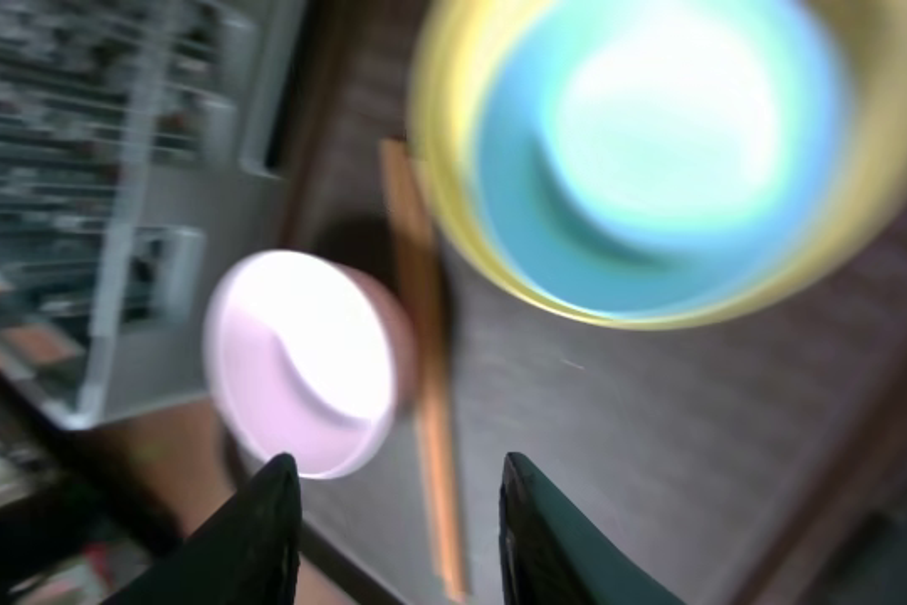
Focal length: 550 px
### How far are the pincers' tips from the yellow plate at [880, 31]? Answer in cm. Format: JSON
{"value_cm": 22.5}

